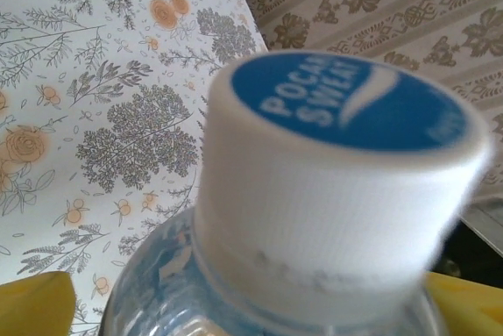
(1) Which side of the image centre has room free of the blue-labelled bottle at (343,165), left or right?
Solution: left
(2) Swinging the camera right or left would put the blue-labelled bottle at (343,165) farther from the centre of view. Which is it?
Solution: left
